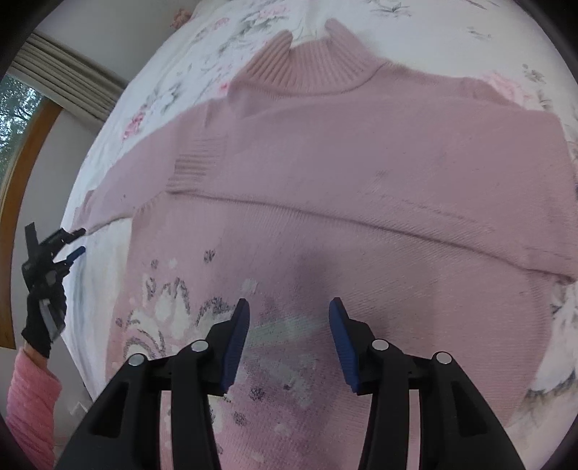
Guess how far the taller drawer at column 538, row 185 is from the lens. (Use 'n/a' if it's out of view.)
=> n/a
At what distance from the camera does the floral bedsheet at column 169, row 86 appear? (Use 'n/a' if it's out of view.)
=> Around 362 mm
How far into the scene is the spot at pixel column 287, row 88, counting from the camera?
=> Around 201 mm
